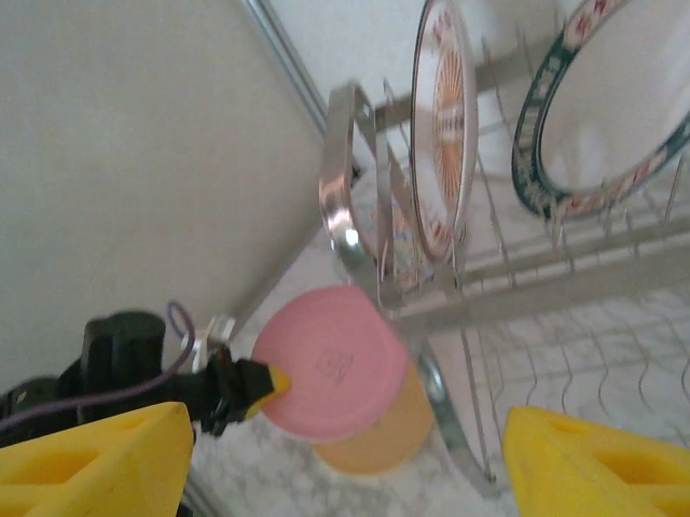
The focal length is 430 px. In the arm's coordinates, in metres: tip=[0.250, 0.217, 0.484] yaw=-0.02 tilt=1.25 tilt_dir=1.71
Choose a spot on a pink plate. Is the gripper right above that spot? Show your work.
Pink plate: at (343, 360)
Going straight down, the gripper lands: below the picture
Offset right in the picture ≈ -0.163 m
Offset up in the picture ≈ 0.248 m
Picture right, in the arm's axes = (cos(yaw), sin(yaw)) = (cos(-0.02), sin(-0.02)) = (1.000, -0.020)
Picture up, in the arm's axes = (-sin(yaw), cos(yaw)) = (0.020, 1.000)
Move = offset right * picture right + offset up * picture up = -0.163 * (1.000, -0.020) + 0.248 * (0.020, 1.000) = (-0.158, 0.251) m
New position = tip + move = (0.250, 0.217) + (-0.158, 0.251) = (0.092, 0.468) m
Distance to move = sqrt((-0.158)^2 + 0.251^2) = 0.297 m
Lined up (within 0.02 m)? 0.297 >= 0.02, so no
